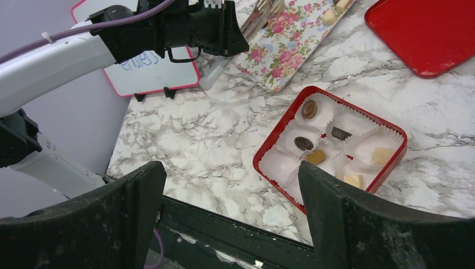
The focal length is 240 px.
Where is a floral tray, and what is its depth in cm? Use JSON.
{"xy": [284, 43], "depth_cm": 55.6}
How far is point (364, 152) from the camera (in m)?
0.393
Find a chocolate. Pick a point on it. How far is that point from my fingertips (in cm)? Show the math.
Where the fingertips would meet: pixel (230, 167), depth ~ 14.9 cm
Chocolate: pixel (304, 144), depth ~ 45.0 cm
Ahead = object depth - fingertip depth = 45.0 - 14.9 = 30.1 cm
Right of the fingertips ~ 12.6 cm
Down from the fingertips ~ -0.4 cm
Distance = sqrt(ahead**2 + right**2 + down**2) = sqrt(30.1**2 + 12.6**2 + (-0.4)**2) = 32.6 cm
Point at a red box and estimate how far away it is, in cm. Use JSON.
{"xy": [312, 89], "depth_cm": 44.2}
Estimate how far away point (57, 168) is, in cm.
44.1
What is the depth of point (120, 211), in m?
0.095
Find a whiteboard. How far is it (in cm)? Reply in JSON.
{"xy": [145, 74], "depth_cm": 72.5}
